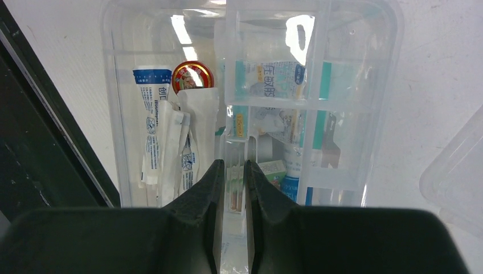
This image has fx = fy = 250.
true length of the red-capped tin	2.4 cm
the red-capped tin width (real)	1.6 cm
